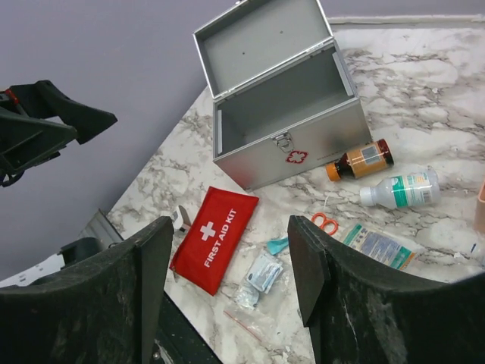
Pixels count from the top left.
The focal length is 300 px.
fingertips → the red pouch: 41.9 cm
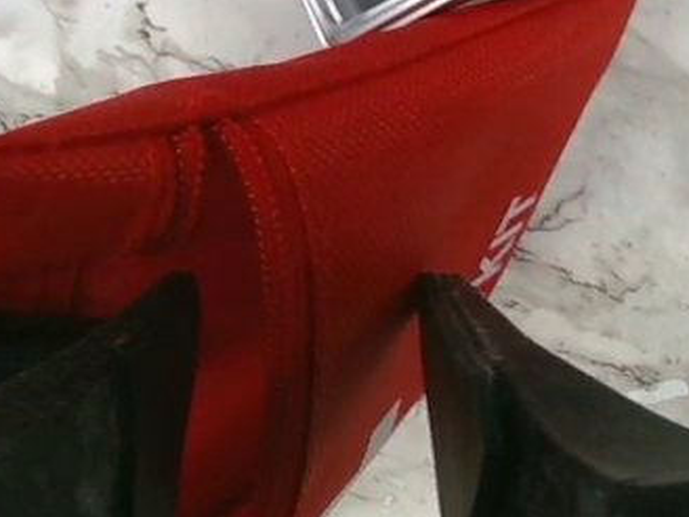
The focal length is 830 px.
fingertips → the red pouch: 4.2 cm
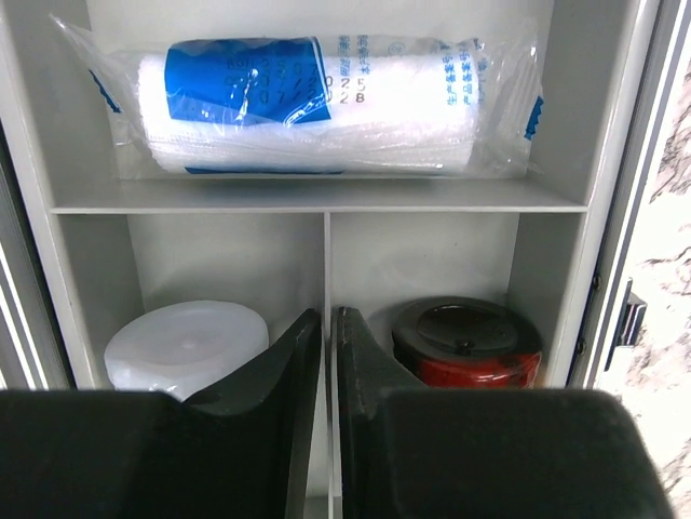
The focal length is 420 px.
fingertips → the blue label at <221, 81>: 8.4 cm
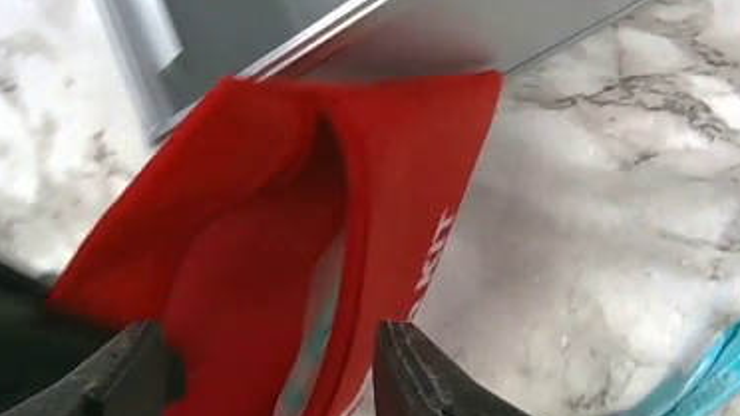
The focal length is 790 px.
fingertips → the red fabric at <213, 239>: 5.3 cm
